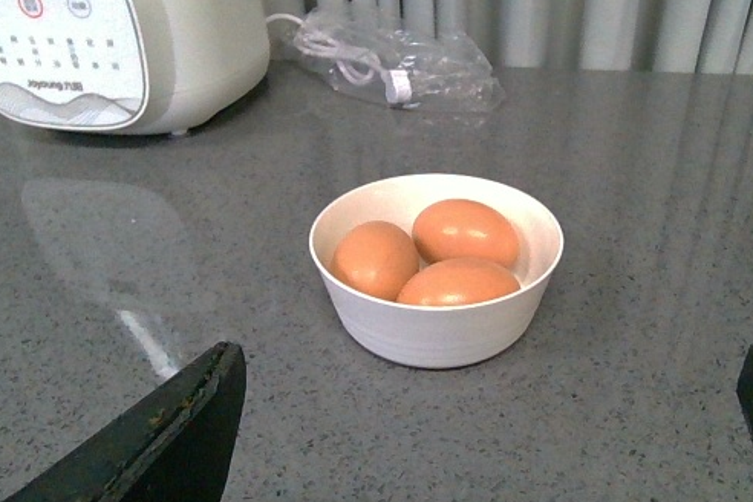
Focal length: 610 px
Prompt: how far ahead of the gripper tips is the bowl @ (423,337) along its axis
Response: Around 4.6 inches to go.

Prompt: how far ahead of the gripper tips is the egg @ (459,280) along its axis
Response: Around 5.3 inches to go.

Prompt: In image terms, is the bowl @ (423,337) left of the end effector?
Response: yes

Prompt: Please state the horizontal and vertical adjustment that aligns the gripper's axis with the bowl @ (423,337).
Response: Go 0.5 inches left and 3.7 inches down.

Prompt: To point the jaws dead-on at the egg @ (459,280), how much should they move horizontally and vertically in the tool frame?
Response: Move 0.1 inches right and 3.1 inches down.

